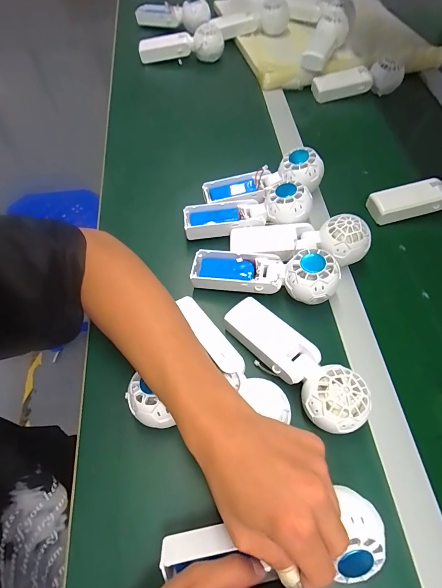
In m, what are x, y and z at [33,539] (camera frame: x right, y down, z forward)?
(-0.172, 0.225, 0.298)

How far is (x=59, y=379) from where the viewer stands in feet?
3.618

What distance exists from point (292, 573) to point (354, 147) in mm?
755

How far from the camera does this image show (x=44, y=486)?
294 mm

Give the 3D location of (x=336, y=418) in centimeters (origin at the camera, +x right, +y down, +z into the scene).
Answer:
(10.6, 11.4, 30.3)

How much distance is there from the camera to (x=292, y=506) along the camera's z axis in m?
0.201

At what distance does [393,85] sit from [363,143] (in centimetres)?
11.0

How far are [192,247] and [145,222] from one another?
382 millimetres

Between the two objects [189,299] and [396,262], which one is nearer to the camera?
[189,299]

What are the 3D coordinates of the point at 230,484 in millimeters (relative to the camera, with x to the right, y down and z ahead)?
(6, 134, 231)

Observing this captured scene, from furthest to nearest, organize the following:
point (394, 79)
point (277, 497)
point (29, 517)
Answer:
1. point (394, 79)
2. point (29, 517)
3. point (277, 497)

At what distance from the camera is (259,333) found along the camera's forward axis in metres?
0.365

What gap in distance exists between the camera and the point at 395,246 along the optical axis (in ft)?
1.564

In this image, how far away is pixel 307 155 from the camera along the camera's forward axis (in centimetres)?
47.1

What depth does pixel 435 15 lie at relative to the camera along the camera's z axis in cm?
122.8

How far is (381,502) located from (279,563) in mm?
134

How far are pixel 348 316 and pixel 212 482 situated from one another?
0.816ft

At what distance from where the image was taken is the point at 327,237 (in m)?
0.421

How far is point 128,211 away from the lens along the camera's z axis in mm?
801

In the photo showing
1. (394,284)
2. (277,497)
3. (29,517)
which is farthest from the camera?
(394,284)

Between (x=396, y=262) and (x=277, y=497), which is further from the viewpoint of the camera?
(x=396, y=262)

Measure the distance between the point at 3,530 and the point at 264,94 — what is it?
776 mm

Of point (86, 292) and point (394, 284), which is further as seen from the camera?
point (394, 284)
